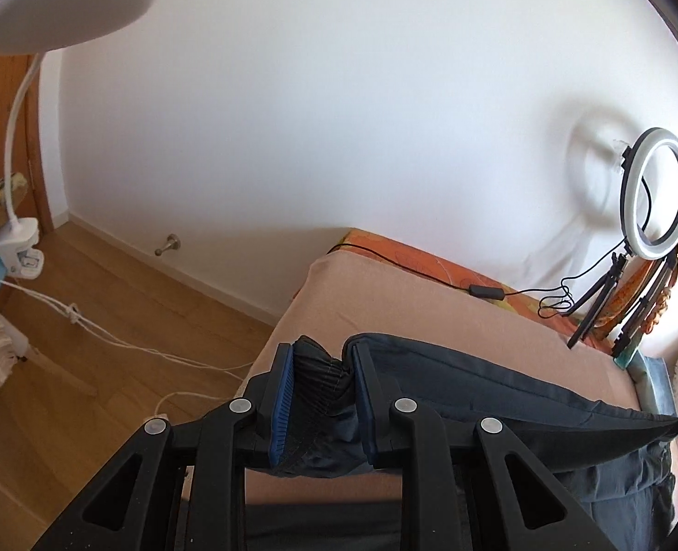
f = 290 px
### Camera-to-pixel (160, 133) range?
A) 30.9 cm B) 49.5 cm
B

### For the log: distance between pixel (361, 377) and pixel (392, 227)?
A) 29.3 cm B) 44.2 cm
B

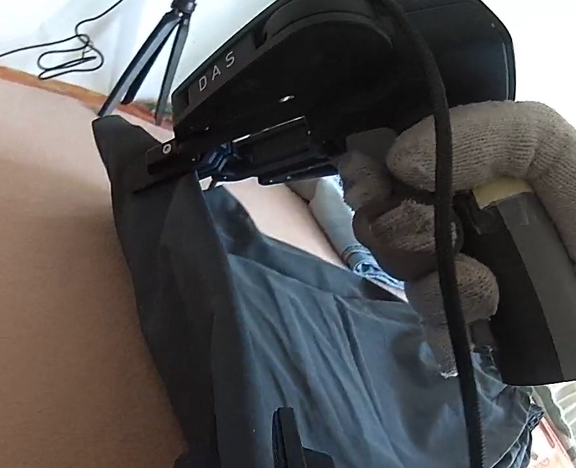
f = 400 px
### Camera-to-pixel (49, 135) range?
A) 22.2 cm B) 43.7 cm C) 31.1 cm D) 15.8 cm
C

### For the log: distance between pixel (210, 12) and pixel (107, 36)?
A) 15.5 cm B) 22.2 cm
A

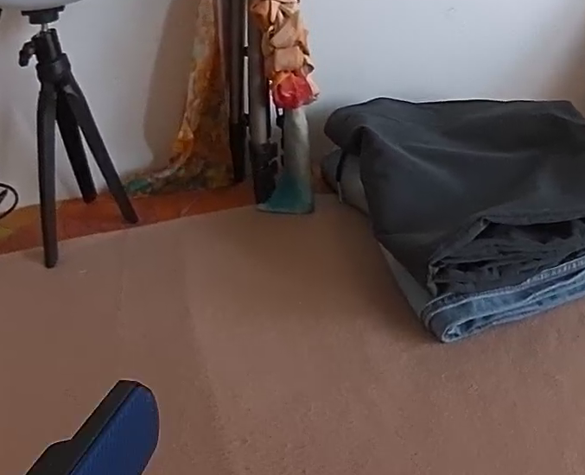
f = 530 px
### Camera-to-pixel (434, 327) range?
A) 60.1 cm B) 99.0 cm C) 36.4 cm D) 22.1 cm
C

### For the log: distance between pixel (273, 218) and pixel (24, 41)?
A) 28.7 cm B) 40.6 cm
A

